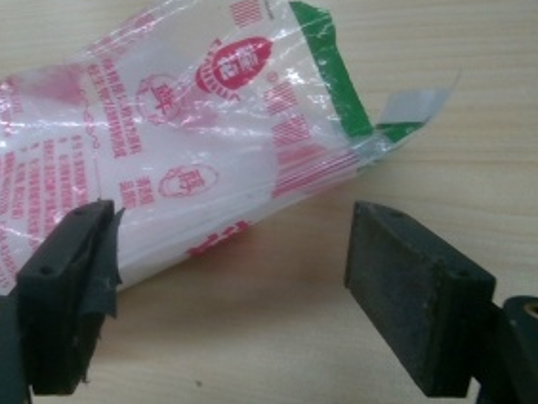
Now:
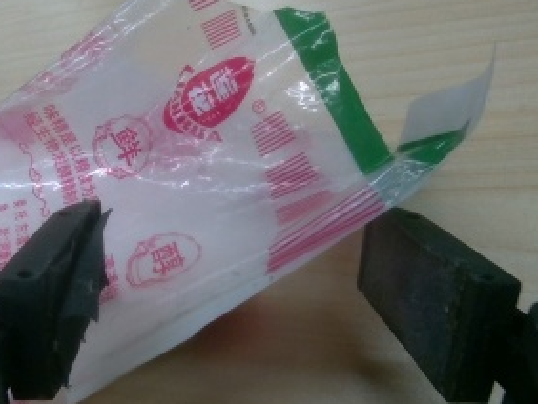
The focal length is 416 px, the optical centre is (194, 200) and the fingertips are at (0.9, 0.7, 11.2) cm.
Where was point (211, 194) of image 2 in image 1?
[228, 140]
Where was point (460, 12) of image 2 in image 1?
[433, 31]
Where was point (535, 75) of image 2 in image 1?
[484, 82]
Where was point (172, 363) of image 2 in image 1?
[189, 269]
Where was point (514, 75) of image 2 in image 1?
[467, 82]
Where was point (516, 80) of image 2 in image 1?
[468, 86]
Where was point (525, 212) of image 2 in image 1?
[461, 179]
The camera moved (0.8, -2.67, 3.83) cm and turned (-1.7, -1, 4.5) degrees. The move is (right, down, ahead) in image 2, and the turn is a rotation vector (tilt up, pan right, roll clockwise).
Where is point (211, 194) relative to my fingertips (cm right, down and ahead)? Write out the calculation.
Same point in image 1: (228, 140)
Lens distortion: small
Corrected for the turn = (228, 140) rotated by (1.7, 1, -4.5) degrees = (230, 124)
Disparity in y = 124 − 194 = -70 px
Pixels from centre = 124 − 200 = -76 px
Depth = (focal length × move down − pixels from centre × move ahead) ÷ disparity = (416 × (-2.67) − (-76) × 3.83) ÷ (-70) = (-1110.72 − (-291.08)) ÷ (-70) = -819.64 ÷ (-70) = 11.7 cm
Right of the camera = (x − centre x) × depth ÷ focal length = (211 − 194) × 11.7 ÷ 416 = 0.5 cm
Down from the camera = (y − centre y) × depth ÷ focal length = (194 − 200) × 11.7 ÷ 416 = -0.2 cm
Offset = (right, down, depth) − fingertips = (0.5, -0.2, 11.7) − (0.9, 0.7, 11.2) = (-0.4, -0.9, 0.5) cm
Is that point where the fingertips would close? maybe
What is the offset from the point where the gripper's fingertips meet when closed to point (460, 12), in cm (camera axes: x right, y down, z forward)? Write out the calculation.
Same point in image 1: (433, 31)
Lens distortion: small
Corrected for the turn = (433, 31) rotated by (1.7, 1, -4.5) degrees = (431, -4)
Disparity in x = 431 − 460 = -29 px
Pixels from centre = 431 − 194 = 237 px
Depth = (focal length × move right − pixels from centre × move ahead) ÷ disparity = (416 × 0.8 − 237 × 3.83) ÷ (-29) = (332.8 − 907.71) ÷ (-29) = -574.91 ÷ (-29) = 19.8 cm
Right of the camera ≈ 12.8 cm
Down from the camera ≈ -9.1 cm
Offset = (right, down, depth) − fingertips = (12.8, -9.1, 19.8) − (0.9, 0.7, 11.2) = (11.9, -9.8, 8.6) cm
Is that point where the fingertips would close? no
